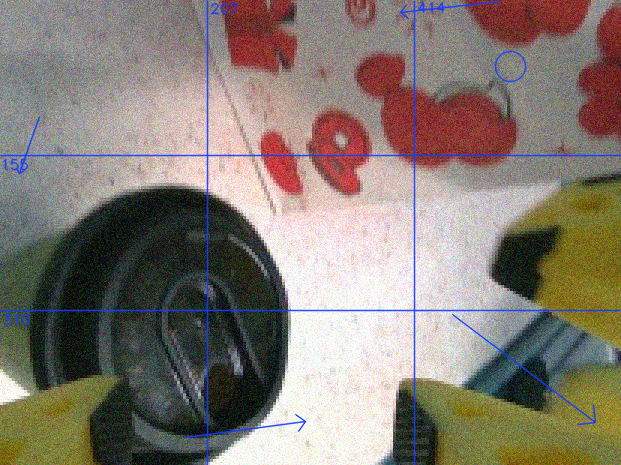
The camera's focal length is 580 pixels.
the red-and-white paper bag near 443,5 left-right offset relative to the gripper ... right: 7.2 centimeters
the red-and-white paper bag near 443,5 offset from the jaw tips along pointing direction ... 17.2 centimeters
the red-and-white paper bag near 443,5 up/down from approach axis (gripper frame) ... up: 3.7 centimeters
